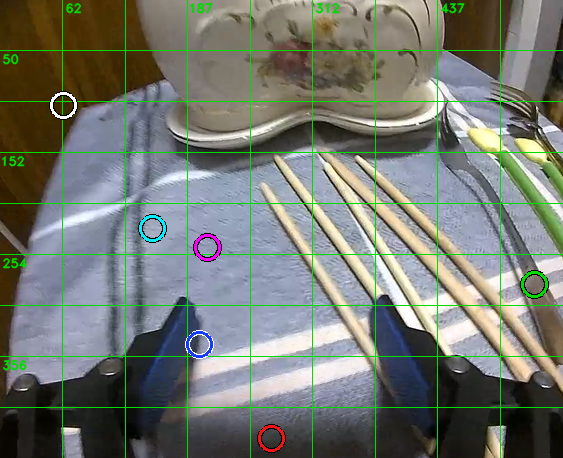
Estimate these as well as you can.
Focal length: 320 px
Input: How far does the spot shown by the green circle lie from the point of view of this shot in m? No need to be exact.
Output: 0.12m
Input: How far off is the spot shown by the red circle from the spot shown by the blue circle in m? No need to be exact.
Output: 0.05m
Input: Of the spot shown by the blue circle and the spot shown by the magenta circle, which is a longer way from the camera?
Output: the spot shown by the magenta circle
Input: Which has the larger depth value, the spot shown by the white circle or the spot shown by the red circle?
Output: the spot shown by the white circle
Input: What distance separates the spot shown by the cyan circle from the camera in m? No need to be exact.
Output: 0.17m
